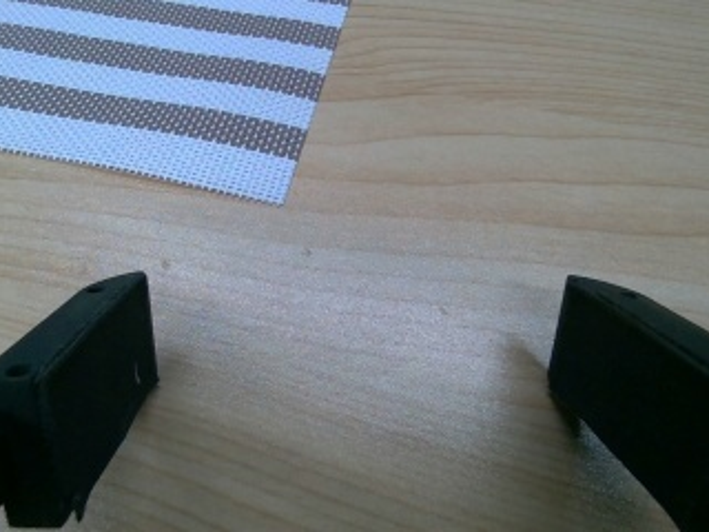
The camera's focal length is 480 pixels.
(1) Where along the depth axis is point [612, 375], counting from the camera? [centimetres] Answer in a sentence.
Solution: In camera coordinates, point [612, 375] has a depth of 7.7 centimeters.
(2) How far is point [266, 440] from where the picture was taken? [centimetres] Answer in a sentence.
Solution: The distance between the lens and point [266, 440] is 9.4 centimeters.
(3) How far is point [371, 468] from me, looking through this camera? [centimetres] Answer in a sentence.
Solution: The depth of point [371, 468] is 9.4 centimeters.
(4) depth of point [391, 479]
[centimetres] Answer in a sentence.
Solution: Point [391, 479] is at a depth of 9.3 centimeters.
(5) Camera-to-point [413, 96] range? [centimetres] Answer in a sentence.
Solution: The depth of point [413, 96] is 14.3 centimeters.
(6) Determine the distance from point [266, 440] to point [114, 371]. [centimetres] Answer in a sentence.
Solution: The 3D distance between point [266, 440] and point [114, 371] comes to 3.6 centimeters.
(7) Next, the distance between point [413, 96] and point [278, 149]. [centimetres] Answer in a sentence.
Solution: A straight line from point [413, 96] to point [278, 149] would be 4.4 centimeters long.
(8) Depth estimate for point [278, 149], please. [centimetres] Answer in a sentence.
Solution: From where the picture was taken, point [278, 149] is about 12.9 centimeters away.
